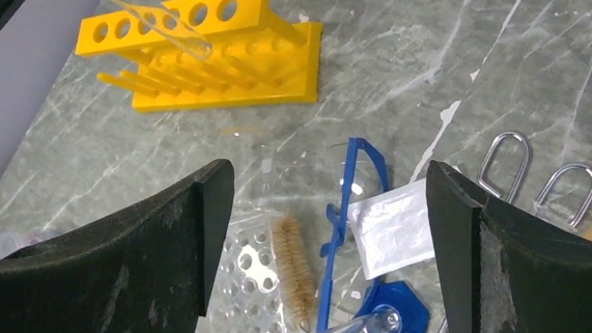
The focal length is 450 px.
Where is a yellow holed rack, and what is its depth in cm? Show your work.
Location: (259, 68)
Edges: (77, 54), (319, 40)
Apparent size = √((319 - 77)² + (54 - 40)²) = 242 px
Actual size ≈ 24.4 cm
Depth = focal length × actual size / apparent size = 450 × 24.4 / 242 = 45.4 cm
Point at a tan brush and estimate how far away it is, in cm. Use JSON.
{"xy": [293, 271], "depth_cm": 37.2}
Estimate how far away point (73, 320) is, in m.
0.06
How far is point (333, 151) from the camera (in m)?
0.40
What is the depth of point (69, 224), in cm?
53.0
